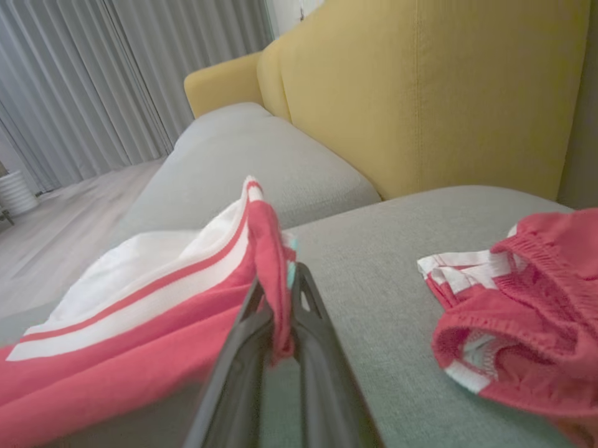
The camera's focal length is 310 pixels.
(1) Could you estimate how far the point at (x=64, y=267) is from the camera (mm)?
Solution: 1358
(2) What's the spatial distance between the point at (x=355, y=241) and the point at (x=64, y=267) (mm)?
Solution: 1567
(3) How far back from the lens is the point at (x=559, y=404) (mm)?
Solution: 138
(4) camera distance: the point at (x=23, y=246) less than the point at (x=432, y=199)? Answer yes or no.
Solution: No.
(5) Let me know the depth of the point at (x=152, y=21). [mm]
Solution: 2889
